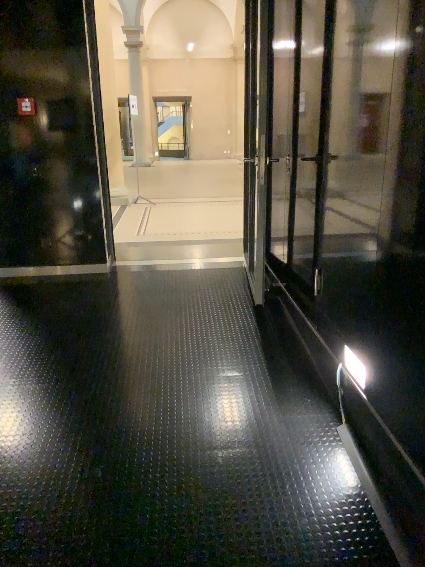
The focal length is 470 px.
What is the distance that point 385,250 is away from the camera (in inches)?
75.4

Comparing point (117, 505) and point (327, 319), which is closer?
point (117, 505)

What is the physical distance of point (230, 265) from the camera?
14.9ft

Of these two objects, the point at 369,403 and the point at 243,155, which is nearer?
the point at 369,403

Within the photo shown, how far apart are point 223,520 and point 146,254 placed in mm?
3334

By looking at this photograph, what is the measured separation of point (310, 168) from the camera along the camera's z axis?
366 centimetres

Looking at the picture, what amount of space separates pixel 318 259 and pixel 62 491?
1.74m

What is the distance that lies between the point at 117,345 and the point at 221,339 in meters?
0.69

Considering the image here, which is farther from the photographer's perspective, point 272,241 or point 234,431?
point 272,241

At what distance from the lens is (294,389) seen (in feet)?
8.53

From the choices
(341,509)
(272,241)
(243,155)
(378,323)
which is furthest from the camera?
(272,241)

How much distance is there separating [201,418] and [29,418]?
0.88 meters

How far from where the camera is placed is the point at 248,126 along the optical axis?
3.69m

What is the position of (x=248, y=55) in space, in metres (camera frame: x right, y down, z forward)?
(0.28, -1.69, 3.58)

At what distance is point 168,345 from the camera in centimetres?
306

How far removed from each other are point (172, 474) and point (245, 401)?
617 millimetres

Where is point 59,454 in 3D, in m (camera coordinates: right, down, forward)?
(-0.69, 0.81, 2.14)

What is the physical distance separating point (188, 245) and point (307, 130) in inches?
73.3

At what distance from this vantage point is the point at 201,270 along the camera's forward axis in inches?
176

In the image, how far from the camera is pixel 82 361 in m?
2.91

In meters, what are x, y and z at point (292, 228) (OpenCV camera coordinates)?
(0.66, -0.40, 3.85)

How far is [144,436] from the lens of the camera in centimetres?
225

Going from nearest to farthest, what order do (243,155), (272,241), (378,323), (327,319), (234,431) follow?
(378,323) → (234,431) → (327,319) → (243,155) → (272,241)
